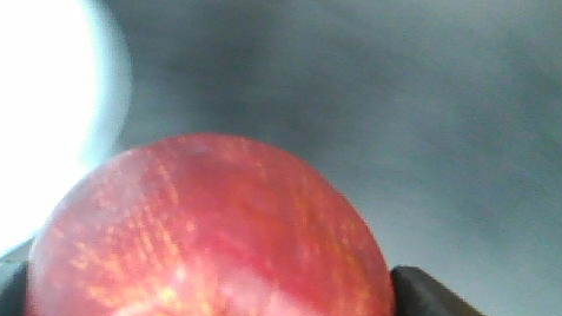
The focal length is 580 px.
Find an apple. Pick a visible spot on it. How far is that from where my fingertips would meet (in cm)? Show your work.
Where the fingertips would meet: pixel (218, 305), depth ≈ 12.0 cm
Apple: pixel (210, 288), depth ≈ 9.0 cm
Ahead = object depth - fingertip depth = 9.0 - 12.0 = -3.0 cm
Right of the fingertips ≈ -0.1 cm
Down from the fingertips ≈ -1.0 cm
Total distance = √(ahead² + right² + down²) = √((-3.0)² + (-0.1)² + (-1.0)²) = 3.2 cm
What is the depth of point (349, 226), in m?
0.11
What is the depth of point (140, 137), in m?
0.30
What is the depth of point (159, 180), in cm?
10.2
